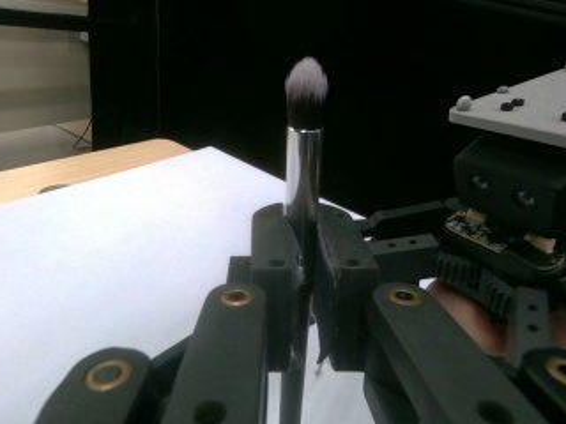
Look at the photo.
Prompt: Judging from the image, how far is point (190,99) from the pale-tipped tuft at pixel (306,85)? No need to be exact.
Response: 136cm

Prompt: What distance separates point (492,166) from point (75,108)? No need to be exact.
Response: 185cm

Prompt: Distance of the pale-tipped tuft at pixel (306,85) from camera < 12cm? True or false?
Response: true

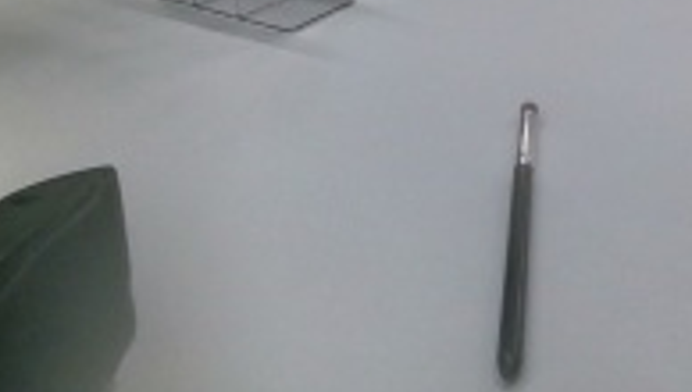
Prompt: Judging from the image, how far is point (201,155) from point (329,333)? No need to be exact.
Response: 13cm

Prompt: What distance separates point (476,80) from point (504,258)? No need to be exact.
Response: 13cm

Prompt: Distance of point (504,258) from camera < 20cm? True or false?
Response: false

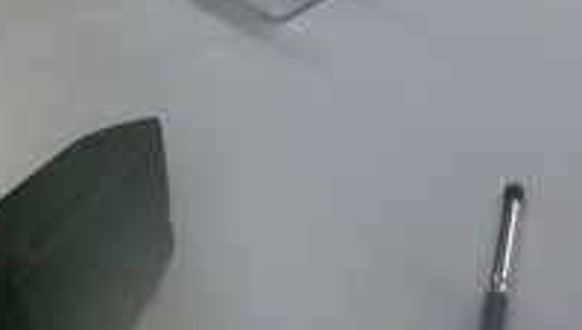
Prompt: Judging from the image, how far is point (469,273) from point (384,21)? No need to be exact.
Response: 16cm

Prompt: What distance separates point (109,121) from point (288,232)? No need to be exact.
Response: 11cm

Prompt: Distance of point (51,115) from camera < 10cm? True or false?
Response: false

